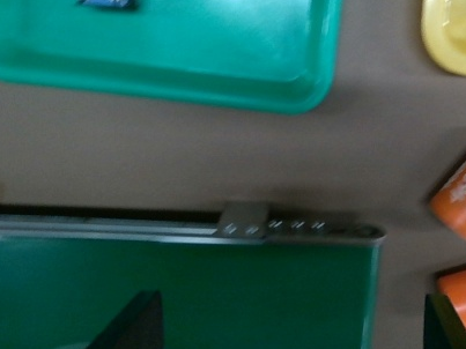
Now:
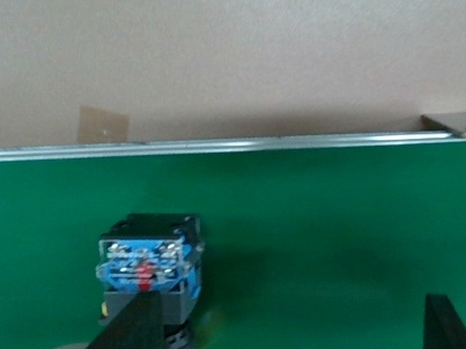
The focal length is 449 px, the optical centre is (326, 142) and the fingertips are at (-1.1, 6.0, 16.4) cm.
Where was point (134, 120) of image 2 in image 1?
[9, 186]
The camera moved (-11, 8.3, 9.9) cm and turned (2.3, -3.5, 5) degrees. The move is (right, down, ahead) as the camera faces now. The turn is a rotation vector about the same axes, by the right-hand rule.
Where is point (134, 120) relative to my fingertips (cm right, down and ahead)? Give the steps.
Match in image 1: (9, 186)
Lens distortion: small
Without the rotation = (9, 186) rotated by (-2.3, 3.5, -5) degrees = (52, 228)
Parallax in y = 228 - 120 = 108 px
Pixels from centre = 228 - 142 = 86 px
Depth = (focal length * move down - pixels from centre * move ahead) / parallax = (449 * 8.3 - 86 * 9.9) / 108 = (3726.7 - 851.4) / 108 = 2875.3 / 108 = 26.6 cm
Right of the camera = (x - centre x) * depth / focal length = (134 - 326) * 26.6 / 449 = -11.4 cm
Down from the camera = (y - centre y) * depth / focal length = (120 - 142) * 26.6 / 449 = -1.3 cm
From the fingertips = (right, down, depth) - fingertips = (-11.4, -1.3, 26.6) - (-1.1, 6.0, 16.4) = (-10.3, -7.3, 10.2) cm
Between the fingers? no
